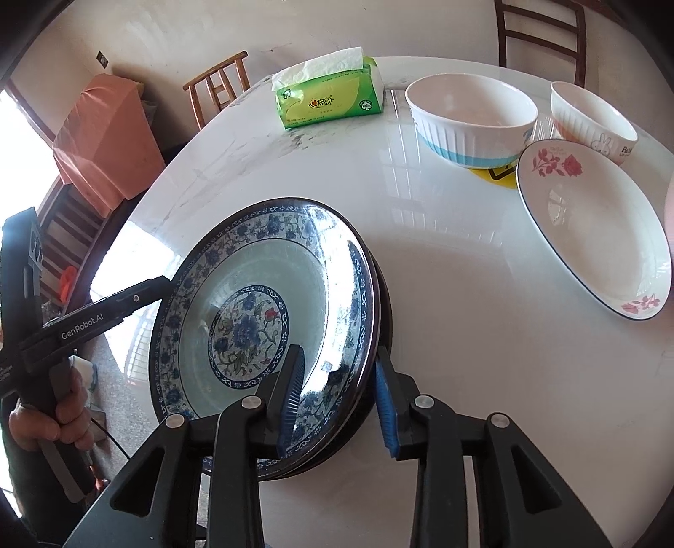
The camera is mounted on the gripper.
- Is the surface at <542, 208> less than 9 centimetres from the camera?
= nope
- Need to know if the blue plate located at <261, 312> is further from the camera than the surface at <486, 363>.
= yep
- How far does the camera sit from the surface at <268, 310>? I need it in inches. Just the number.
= 6.9
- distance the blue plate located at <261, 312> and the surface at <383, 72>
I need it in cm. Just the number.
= 44.2
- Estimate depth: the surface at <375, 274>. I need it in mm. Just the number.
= 132
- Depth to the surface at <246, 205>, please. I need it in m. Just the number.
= 0.260
